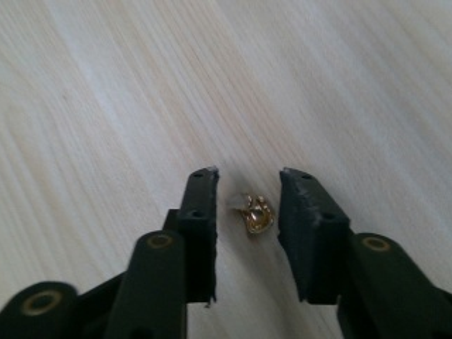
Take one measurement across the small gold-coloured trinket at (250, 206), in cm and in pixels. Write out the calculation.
Physical span ≈ 1.5 cm
Endpoints: (241, 195), (266, 227)
Span in pixels = sqrt((266 - 241)^2 + (227 - 195)^2) = 41 px
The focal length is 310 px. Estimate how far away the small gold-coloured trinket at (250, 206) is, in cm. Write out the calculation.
Distance = focal length * physical span / span in pixels = 310 * 1.5 / 41 = 11.3 cm
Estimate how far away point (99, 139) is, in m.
0.125
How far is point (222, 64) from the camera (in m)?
0.120
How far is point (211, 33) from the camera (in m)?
0.121
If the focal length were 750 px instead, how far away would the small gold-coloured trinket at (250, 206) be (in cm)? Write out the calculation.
Distance = focal length * physical span / span in pixels = 750 * 1.5 / 41 = 27.4 cm
